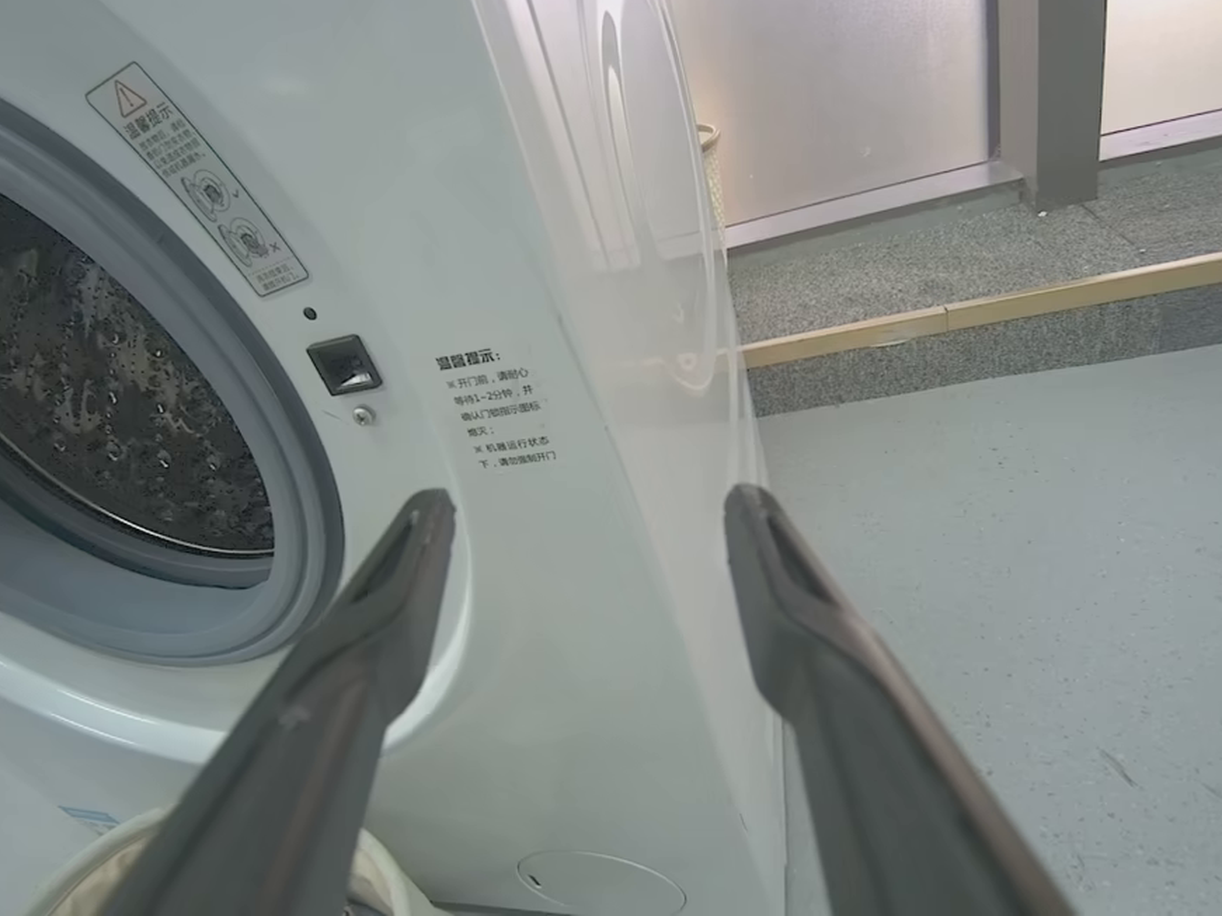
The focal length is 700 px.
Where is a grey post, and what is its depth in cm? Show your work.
Pixel: (1040, 48)
Edges: (998, 59), (1103, 59)
Size in pixels = 1103 − 998 = 105 px
True size ≈ 13.6 cm
Depth = focal length × true size / size in pixels = 700 × 13.6 / 105 = 90.7 cm
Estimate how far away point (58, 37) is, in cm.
21.5
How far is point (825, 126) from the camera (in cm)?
113.8
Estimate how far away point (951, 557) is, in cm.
70.6
